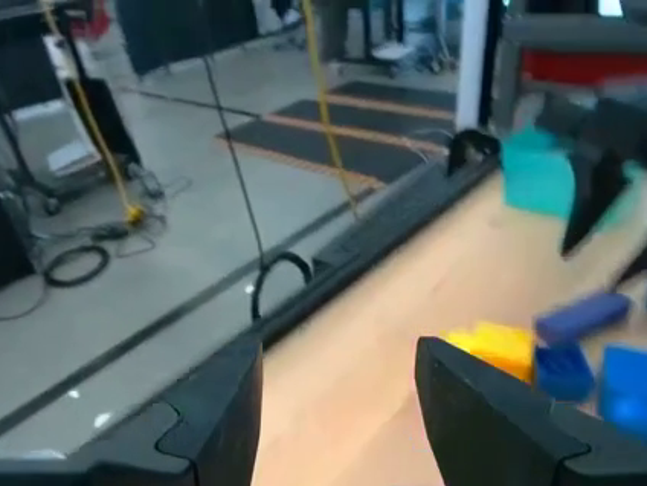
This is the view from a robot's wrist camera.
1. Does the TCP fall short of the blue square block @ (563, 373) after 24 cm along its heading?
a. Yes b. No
b. No
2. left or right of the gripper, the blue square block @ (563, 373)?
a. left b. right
b. right
